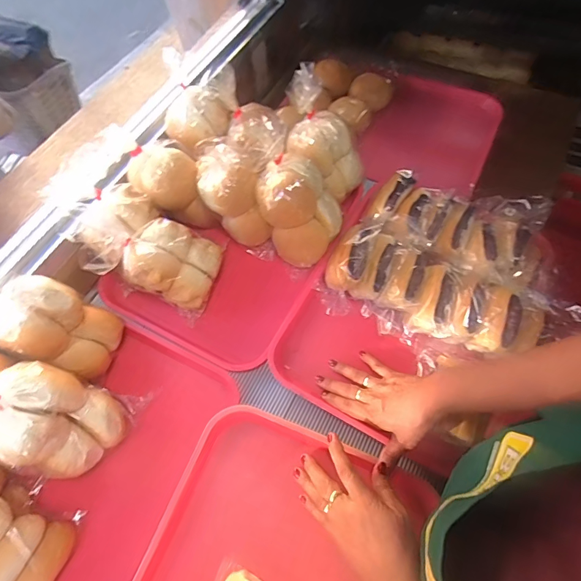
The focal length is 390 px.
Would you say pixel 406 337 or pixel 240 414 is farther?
pixel 406 337

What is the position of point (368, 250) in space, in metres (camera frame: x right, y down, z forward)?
(0.115, -0.058, 0.582)

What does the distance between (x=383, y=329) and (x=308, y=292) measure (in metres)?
0.122

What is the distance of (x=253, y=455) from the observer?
492mm

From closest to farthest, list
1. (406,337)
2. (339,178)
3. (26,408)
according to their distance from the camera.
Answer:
(26,408), (406,337), (339,178)

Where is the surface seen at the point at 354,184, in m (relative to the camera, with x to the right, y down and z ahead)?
(0.107, -0.177, 0.667)

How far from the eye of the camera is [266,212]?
0.572 meters

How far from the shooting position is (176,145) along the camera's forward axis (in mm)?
597

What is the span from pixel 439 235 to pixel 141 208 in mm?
432

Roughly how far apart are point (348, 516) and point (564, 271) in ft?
3.224

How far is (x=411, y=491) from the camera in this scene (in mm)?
462

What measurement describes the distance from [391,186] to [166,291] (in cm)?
37.3

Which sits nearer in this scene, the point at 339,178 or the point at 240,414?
the point at 240,414

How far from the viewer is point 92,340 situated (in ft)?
1.755

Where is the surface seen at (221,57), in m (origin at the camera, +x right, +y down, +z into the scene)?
(-0.157, -0.534, 0.918)

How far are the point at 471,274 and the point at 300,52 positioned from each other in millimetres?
940

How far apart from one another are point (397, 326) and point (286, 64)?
3.241ft

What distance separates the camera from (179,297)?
0.560 metres

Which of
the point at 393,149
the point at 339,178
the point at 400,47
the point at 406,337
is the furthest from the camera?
the point at 400,47

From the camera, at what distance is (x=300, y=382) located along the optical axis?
53.8 centimetres

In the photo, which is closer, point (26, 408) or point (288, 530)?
point (26, 408)

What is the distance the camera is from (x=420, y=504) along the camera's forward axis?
45.5 cm

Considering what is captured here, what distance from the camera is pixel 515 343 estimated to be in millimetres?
502
